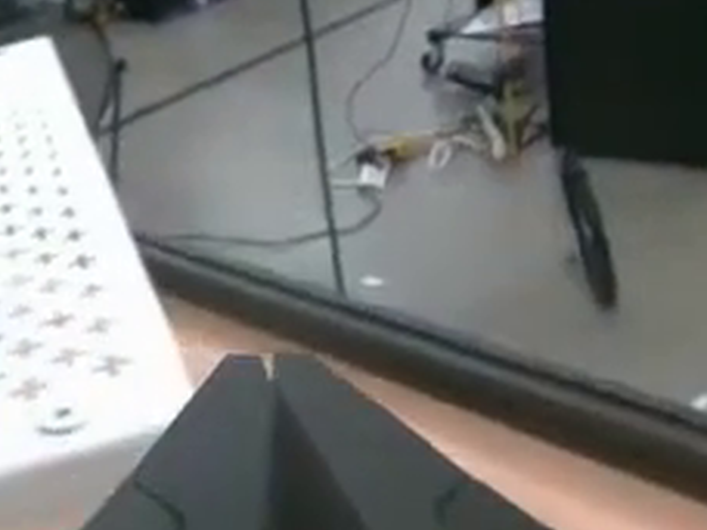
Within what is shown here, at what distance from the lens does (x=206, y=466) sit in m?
0.07

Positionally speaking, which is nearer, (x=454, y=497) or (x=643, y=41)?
(x=454, y=497)

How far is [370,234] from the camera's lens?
2527 mm

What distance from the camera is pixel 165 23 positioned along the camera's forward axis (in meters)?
4.73

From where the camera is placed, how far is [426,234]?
248.8 centimetres

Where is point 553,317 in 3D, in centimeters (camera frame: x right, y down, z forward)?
(38.3, 10.3, 209.8)

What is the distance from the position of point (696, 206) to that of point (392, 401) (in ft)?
7.11

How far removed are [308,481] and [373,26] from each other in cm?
412.9

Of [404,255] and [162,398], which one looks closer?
[162,398]

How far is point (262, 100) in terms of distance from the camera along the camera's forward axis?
3.55 metres

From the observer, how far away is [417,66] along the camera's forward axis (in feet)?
11.78

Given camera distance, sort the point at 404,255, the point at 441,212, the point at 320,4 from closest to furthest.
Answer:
the point at 404,255 < the point at 441,212 < the point at 320,4

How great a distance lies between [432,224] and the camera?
2.52 m

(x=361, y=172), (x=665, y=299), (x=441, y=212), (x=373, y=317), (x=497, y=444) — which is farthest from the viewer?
(x=361, y=172)

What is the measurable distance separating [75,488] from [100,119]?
3085 millimetres

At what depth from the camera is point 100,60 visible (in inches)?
122.41

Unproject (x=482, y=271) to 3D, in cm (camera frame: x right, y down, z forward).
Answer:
(27.0, 1.2, 229.4)

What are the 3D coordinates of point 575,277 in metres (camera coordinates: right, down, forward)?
(0.450, 0.024, 2.217)

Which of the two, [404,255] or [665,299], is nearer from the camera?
[665,299]

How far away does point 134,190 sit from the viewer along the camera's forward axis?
299.0 cm

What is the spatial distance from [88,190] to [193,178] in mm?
2785

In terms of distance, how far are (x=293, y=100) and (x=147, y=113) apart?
0.56 metres

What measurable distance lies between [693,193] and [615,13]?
473 millimetres
